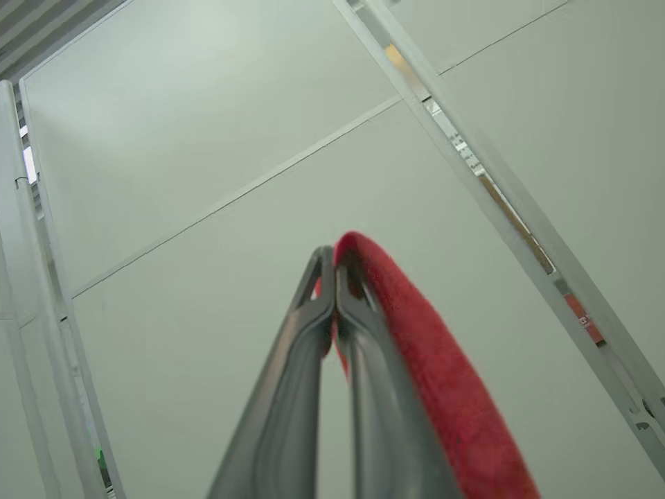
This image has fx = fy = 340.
What distance is the spot at x=215, y=39 from the camera at (centimeters)?
approx. 84 centimeters
Along the viewing direction, how far away is the spot at x=294, y=127 (centimeters)?
approx. 76 centimeters
Distance of the spot at x=289, y=172 from the lens (centimeters)?
approx. 75 centimeters
From the camera, how far is the spot at x=100, y=276 (centimeters)?
approx. 81 centimeters
